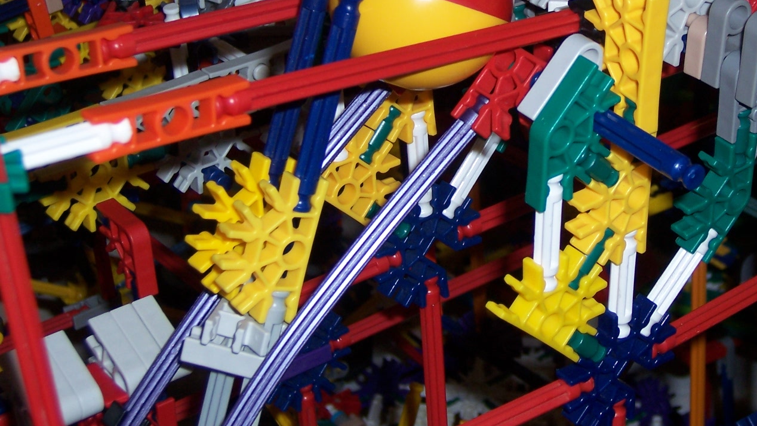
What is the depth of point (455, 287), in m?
0.697
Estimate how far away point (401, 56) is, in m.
0.451
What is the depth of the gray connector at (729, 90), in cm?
50.3
